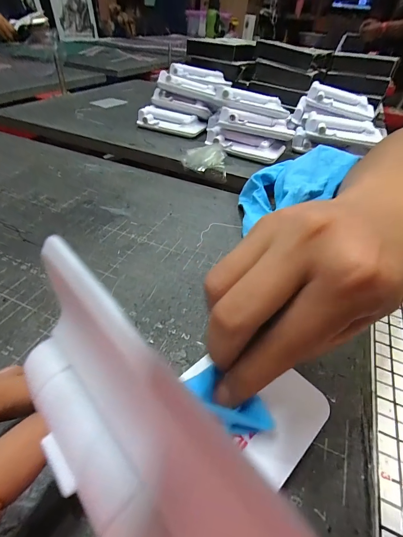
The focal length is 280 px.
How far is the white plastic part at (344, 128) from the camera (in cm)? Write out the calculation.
Edge pixels: (302, 121), (384, 136)
Actual span ~ 12.1 cm
Apparent span = sqrt((384 - 302)**2 + (136 - 121)**2) = 83 px
Distance = focal length * actual span / apparent span = 280 * 12.1 / 83 = 40.8 cm
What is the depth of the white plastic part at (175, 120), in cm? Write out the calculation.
Edge pixels: (137, 114), (205, 130)
Actual span ~ 11.2 cm
Apparent span = sqrt((205 - 137)**2 + (130 - 114)**2) = 70 px
Distance = focal length * actual span / apparent span = 280 * 11.2 / 70 = 44.8 cm
